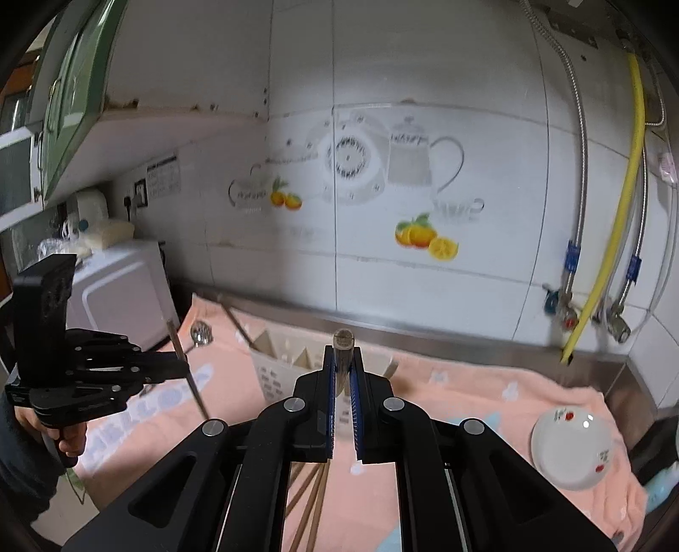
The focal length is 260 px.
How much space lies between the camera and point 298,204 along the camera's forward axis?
1.401 ft

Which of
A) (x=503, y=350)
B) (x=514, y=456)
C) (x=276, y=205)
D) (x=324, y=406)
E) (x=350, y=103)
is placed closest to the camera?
(x=514, y=456)

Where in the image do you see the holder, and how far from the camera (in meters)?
(276, 364), 0.323 meters

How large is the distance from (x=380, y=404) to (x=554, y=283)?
40.2 cm

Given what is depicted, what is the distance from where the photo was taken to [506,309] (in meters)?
0.363

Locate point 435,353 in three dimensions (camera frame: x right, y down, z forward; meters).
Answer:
(0.165, 0.110, 0.415)

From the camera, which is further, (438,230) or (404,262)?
(404,262)

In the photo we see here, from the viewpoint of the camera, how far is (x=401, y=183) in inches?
13.84

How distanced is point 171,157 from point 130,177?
0.282 m

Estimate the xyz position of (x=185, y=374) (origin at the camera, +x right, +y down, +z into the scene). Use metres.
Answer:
(-0.128, 0.071, 0.184)

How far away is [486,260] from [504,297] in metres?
0.072

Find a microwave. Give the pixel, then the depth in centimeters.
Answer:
[119, 289], 42.1 centimeters

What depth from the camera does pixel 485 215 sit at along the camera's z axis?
0.322 m

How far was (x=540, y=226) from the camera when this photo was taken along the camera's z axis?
291mm

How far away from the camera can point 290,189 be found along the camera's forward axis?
0.419 metres

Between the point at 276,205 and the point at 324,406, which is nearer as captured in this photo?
the point at 324,406

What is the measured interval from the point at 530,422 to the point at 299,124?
645mm

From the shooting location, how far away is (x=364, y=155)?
1.158 feet

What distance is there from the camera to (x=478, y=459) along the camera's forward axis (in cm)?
5.2
